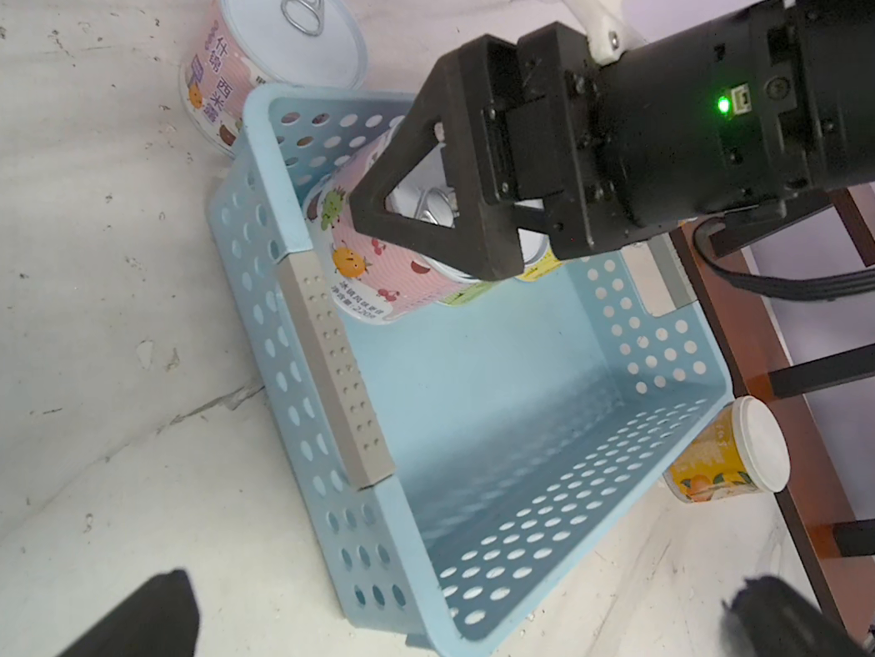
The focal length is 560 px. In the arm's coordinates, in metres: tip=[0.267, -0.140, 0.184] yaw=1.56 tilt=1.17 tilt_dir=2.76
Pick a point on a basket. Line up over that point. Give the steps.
Basket: at (482, 427)
Going straight down, the gripper lands at: (172, 641)
Error right in the image ≈ 0.146 m
Error up in the image ≈ 0.106 m
Image right, in the arm's axes = (cos(yaw), sin(yaw)) = (cos(1.56), sin(1.56)) = (0.011, 1.000)
Image up, in the arm's axes = (-sin(yaw), cos(yaw)) = (-1.000, 0.011)
Move = error right × image right + error up × image up = 0.146 × (0.011, 1.000) + 0.106 × (-1.000, 0.011) = (-0.104, 0.147) m
New position = tip + move = (0.267, -0.140) + (-0.104, 0.147) = (0.163, 0.007) m
Distance to move = √((-0.104)² + 0.147²) = 0.180 m
Lined up already (within 0.02 m)? 0.180 ≥ 0.02, so no
